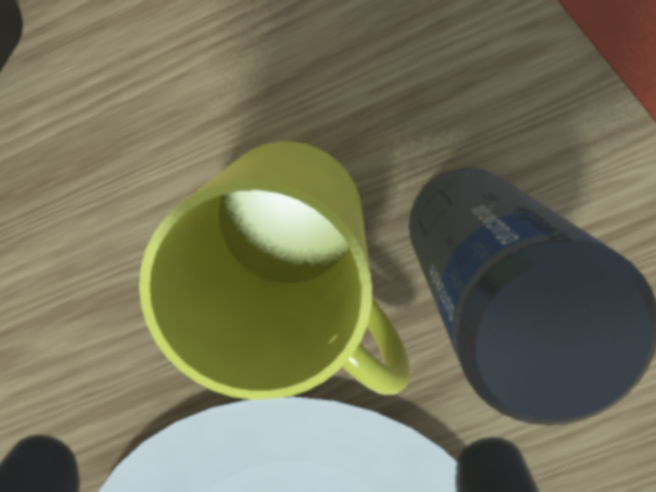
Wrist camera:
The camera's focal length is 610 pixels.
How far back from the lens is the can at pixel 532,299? 153 mm
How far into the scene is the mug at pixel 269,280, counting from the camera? 290 mm
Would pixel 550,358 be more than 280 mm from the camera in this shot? no
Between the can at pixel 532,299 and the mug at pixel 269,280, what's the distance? 159 mm
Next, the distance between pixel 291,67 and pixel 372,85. 36 mm
